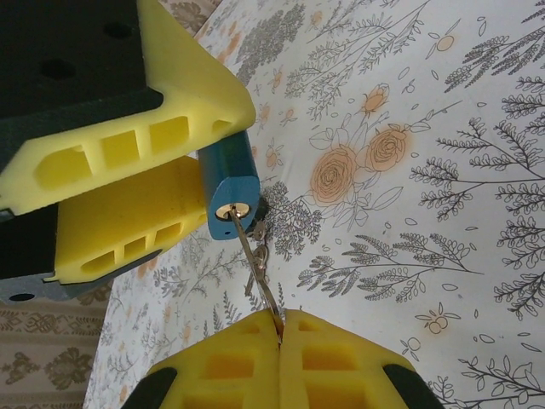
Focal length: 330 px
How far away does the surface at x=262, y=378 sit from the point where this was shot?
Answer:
6.1 cm
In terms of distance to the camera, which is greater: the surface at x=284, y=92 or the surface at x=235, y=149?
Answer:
the surface at x=284, y=92
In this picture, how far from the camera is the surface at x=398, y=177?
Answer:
18.1 cm
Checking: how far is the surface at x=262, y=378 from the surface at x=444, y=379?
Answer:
11.2 cm
